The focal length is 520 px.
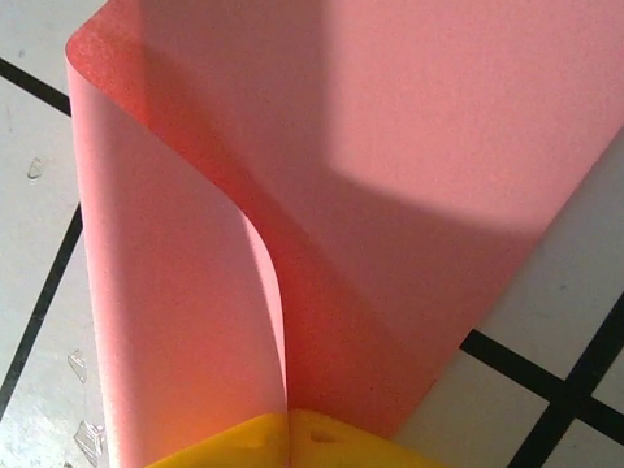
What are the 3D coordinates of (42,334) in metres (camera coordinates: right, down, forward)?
(-0.064, 0.024, 0.116)

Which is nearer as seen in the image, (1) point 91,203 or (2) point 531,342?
(2) point 531,342

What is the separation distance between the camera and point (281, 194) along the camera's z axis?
0.310 feet

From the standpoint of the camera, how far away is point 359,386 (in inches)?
3.51

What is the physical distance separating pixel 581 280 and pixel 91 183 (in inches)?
3.69

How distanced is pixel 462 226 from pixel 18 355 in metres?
0.105

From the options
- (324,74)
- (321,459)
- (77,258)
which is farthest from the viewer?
(77,258)

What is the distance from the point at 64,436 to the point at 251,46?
0.095 m

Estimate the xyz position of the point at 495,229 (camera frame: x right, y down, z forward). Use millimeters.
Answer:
(29, -1, 83)

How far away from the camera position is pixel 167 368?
0.322 ft

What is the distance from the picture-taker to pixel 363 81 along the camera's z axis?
91mm

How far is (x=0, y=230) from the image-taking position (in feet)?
0.399

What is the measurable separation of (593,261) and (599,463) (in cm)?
3.0

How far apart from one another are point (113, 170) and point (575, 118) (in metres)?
0.084

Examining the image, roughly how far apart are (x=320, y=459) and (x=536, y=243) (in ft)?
0.153

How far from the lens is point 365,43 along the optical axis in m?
0.091

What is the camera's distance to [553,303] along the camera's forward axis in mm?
81

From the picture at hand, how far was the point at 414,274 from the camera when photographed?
0.087 metres

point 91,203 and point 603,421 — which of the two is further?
point 91,203

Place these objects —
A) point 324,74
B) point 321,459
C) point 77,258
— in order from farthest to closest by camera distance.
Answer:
point 77,258
point 324,74
point 321,459

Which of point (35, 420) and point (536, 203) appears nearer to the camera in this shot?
point (536, 203)

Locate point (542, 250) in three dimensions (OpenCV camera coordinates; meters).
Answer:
(0.036, 0.003, 0.082)

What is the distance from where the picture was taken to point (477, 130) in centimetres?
8.5
